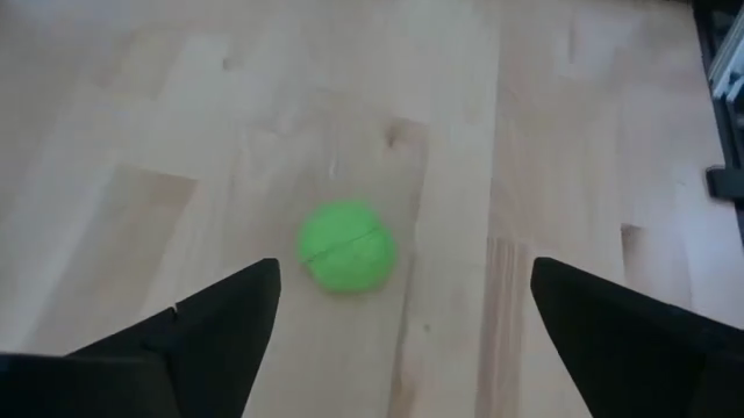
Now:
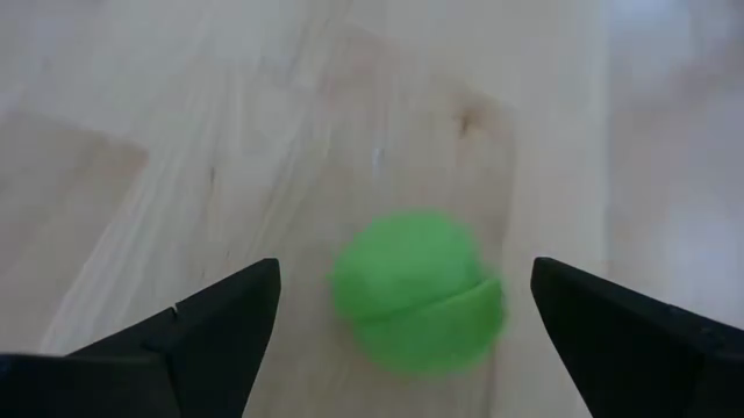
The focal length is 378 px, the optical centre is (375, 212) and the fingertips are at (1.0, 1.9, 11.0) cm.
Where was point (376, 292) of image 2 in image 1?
[313, 245]
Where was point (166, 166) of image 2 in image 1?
[207, 188]
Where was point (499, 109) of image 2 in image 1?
[415, 129]
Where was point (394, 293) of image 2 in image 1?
[322, 244]
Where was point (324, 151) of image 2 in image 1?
[299, 168]
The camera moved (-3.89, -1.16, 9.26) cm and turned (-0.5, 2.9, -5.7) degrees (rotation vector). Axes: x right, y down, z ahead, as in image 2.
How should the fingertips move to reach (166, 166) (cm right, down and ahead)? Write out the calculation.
In image 1: (207, 188)
Lens distortion: small
With the camera's turn undone = (207, 188) rotated by (0.5, -2.9, 5.7) degrees = (187, 166)
Disparity in x = 187 - 166 = 21 px
Pixels from centre = 187 - 375 = -188 px
Depth = (focal length × move right - pixels from centre × move ahead) / disparity = (378 × (-3.89) - (-188) × 9.26) / 21 = (-1470.42 - (-1740.88)) / 21 = 270.46 / 21 = 12.9 cm
Right of the camera = (x - centre x) × depth / focal length = (166 - 375) × 12.9 / 378 = -7.1 cm
Down from the camera = (y - centre y) × depth / focal length = (166 - 212) × 12.9 / 378 = -1.6 cm
Offset = (right, down, depth) - fingertips = (-7.1, -1.6, 12.9) - (1.0, 1.9, 11.0) = (-8.1, -3.5, 1.9) cm
Would closing now pinch that exact spot? no
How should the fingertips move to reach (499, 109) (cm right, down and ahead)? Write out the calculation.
In image 1: (415, 129)
Lens distortion: small
With the camera's turn undone = (415, 129) rotated by (0.5, -2.9, 5.7) degrees = (404, 129)
Disparity in x = 404 - 499 = -95 px
Pixels from centre = 404 - 375 = 29 px
Depth = (focal length × move right - pixels from centre × move ahead) / disparity = (378 × (-3.89) - 29 × 9.26) / (-95) = (-1470.42 - 268.54) / (-95) = -1738.96 / (-95) = 18.3 cm
Right of the camera = (x - centre x) × depth / focal length = (499 - 375) × 18.3 / 378 = 6.0 cm
Down from the camera = (y - centre y) × depth / focal length = (109 - 212) × 18.3 / 378 = -5.0 cm
Offset = (right, down, depth) - fingertips = (6.0, -5.0, 18.3) - (1.0, 1.9, 11.0) = (5.0, -6.9, 7.3) cm
Would closing now pinch that exact spot? no
